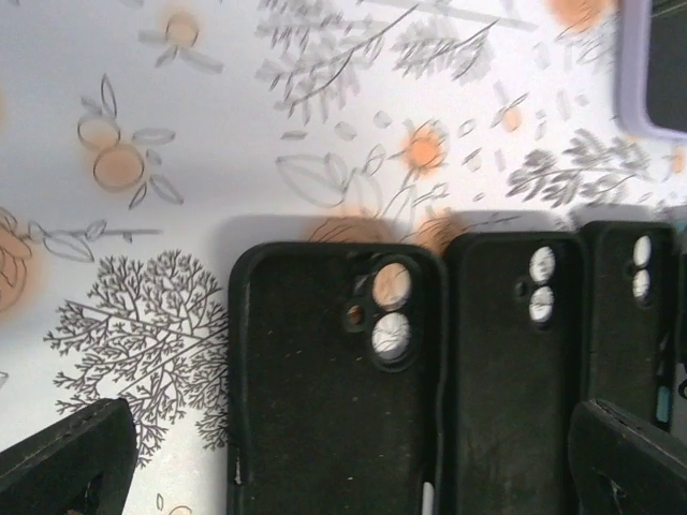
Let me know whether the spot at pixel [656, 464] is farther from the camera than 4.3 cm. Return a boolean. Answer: True
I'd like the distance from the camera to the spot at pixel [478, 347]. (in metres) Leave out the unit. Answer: 0.184
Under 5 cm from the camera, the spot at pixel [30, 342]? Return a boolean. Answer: False
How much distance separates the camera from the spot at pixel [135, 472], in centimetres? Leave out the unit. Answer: 13.1
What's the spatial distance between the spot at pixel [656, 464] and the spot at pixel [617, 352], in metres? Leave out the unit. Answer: 0.187
